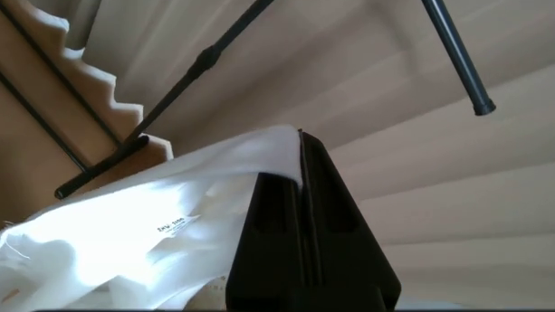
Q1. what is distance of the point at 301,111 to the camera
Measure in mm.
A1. It's roughly 797 millimetres from the lens.

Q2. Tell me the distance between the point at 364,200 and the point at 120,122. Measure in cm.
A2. Best guess: 103.7 centimetres.

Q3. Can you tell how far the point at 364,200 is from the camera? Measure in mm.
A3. About 861 millimetres from the camera.

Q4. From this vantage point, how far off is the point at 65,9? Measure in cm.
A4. 111.3 centimetres, roughly.

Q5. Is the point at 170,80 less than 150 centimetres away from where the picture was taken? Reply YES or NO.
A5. YES

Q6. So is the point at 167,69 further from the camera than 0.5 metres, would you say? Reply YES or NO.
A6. YES

